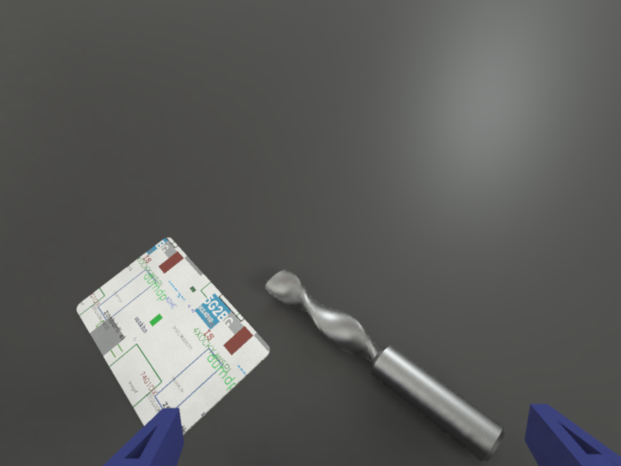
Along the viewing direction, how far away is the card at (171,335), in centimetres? It's 18.0 cm away.
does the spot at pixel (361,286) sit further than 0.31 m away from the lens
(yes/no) No.
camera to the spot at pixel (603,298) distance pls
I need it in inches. The spot at pixel (603,298) sits about 6.2 in away.
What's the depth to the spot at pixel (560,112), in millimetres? Close to 213 mm.
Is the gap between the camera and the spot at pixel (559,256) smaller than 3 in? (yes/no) No.
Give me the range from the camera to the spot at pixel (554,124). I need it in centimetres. Close to 20.9 cm.
